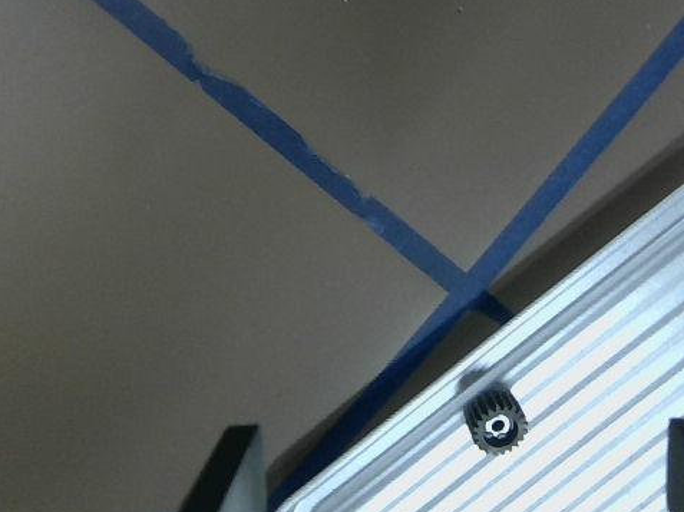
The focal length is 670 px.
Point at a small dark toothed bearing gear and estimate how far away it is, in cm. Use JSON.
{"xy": [496, 419], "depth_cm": 25.0}
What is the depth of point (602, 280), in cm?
25.6
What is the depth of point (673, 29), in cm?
24.6
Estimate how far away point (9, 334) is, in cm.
24.4
